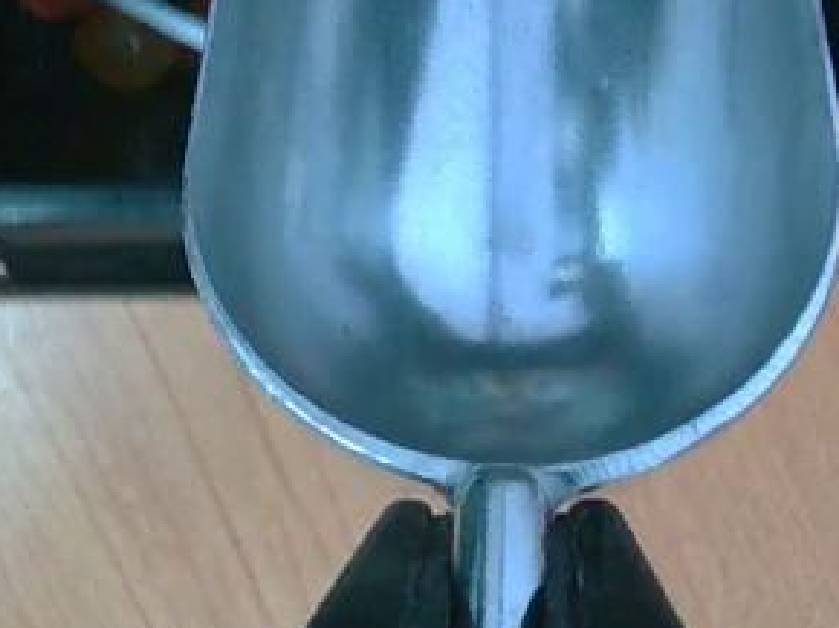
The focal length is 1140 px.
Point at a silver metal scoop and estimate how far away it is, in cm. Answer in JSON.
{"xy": [513, 189], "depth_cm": 11.0}
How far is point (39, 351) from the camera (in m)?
0.192
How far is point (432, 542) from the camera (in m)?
0.082
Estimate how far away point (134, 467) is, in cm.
19.9
